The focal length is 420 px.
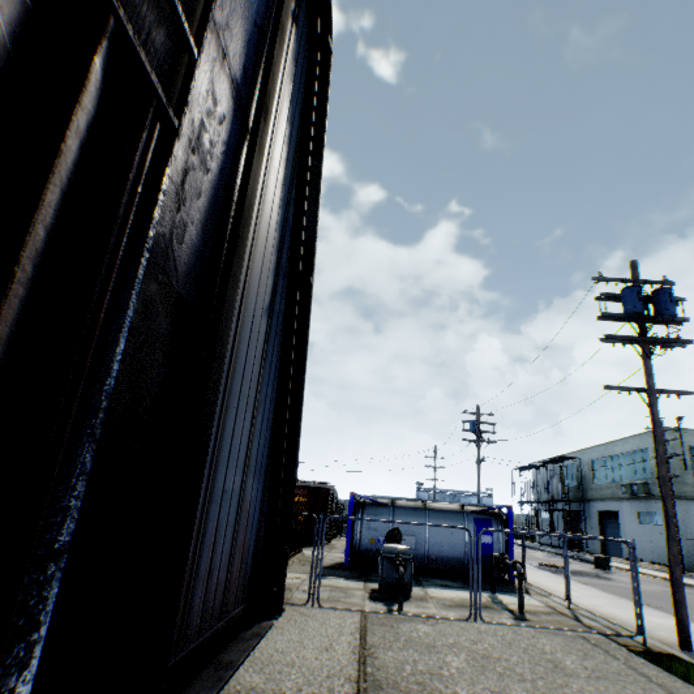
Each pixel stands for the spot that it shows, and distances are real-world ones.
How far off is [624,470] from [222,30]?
42.1m

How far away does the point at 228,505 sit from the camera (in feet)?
17.3

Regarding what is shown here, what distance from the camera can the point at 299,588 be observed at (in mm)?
11932

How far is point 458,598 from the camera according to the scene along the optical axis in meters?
12.4

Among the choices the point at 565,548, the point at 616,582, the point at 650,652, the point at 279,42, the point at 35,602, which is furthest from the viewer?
the point at 616,582

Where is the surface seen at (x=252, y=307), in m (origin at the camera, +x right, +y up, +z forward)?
(-1.29, 0.52, 5.82)

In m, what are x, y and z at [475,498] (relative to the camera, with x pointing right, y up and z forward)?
(19.56, -23.31, 61.61)

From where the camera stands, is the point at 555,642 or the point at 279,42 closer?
the point at 279,42

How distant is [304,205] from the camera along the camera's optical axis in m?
8.54

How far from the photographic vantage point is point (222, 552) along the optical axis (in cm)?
511

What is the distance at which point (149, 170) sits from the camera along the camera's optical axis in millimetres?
2970

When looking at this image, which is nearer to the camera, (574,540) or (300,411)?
(300,411)

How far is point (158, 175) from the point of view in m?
2.95

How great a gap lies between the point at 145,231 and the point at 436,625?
7.86m

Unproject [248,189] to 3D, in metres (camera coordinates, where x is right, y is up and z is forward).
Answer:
(-1.10, 1.74, 4.84)

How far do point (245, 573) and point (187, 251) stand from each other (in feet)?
16.1

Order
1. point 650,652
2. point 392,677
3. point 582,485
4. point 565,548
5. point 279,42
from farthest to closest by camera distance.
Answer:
point 582,485 → point 565,548 → point 650,652 → point 279,42 → point 392,677

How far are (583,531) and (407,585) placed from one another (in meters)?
37.6

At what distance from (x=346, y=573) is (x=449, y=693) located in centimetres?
1199

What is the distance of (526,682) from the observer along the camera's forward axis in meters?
4.90

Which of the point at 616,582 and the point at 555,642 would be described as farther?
the point at 616,582

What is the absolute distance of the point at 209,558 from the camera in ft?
15.4

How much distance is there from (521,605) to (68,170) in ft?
44.6
